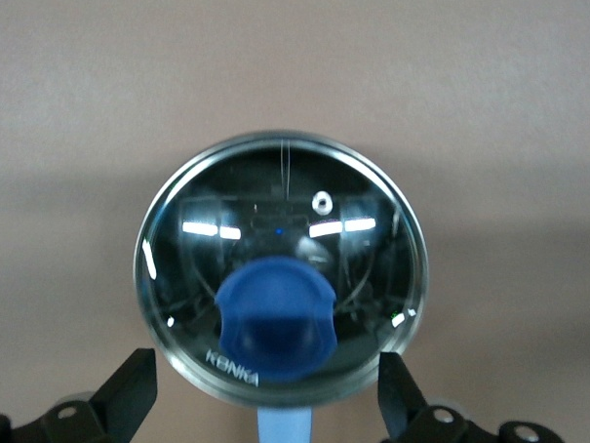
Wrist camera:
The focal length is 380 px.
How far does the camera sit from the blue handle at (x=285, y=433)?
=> 24.7 cm
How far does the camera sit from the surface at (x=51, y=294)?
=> 31.3 cm
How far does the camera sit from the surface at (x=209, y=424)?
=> 33.8 cm
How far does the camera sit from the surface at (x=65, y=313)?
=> 31.7 cm
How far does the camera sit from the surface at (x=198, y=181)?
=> 21.5 cm
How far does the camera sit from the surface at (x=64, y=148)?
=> 28.8 cm
